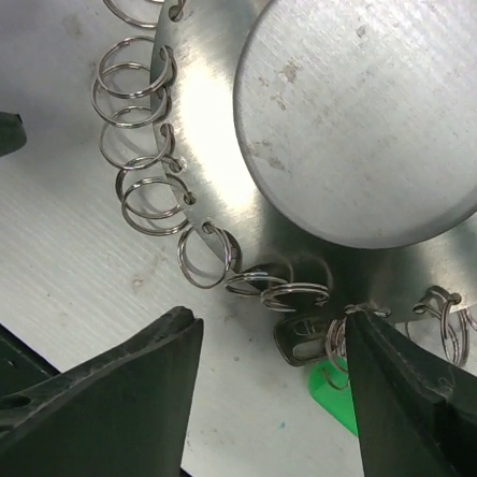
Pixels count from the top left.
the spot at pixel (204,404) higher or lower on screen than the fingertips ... lower
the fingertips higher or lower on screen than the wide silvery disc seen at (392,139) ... lower
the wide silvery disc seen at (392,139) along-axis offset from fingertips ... 3.7 cm
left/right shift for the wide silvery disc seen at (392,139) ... 3.7 cm right
